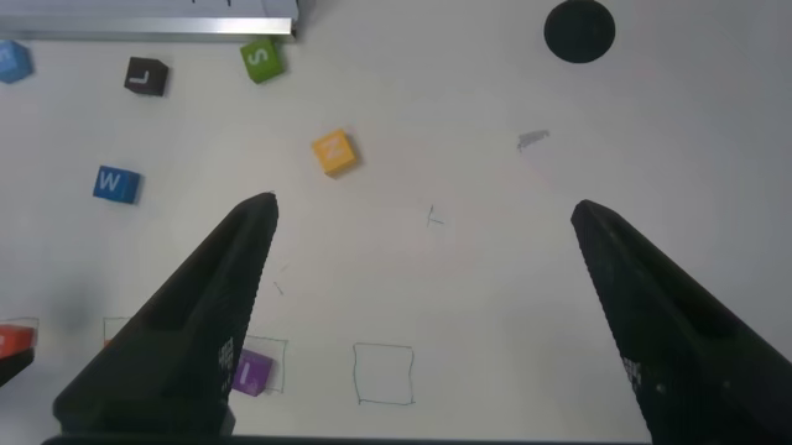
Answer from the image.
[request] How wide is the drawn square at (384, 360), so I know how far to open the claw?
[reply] ~0.048 meters.
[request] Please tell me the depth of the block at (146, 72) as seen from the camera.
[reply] ~0.364 meters.
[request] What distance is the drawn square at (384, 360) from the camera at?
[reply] ~0.334 meters.
